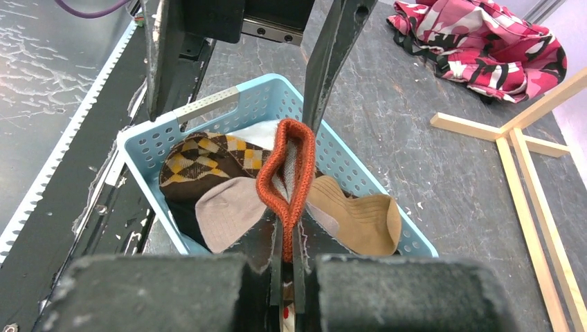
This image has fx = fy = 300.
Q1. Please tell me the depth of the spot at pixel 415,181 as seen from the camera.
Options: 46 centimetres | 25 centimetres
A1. 46 centimetres

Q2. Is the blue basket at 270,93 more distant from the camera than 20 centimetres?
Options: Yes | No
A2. Yes

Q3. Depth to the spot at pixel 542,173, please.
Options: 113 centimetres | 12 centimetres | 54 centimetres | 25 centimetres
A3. 54 centimetres

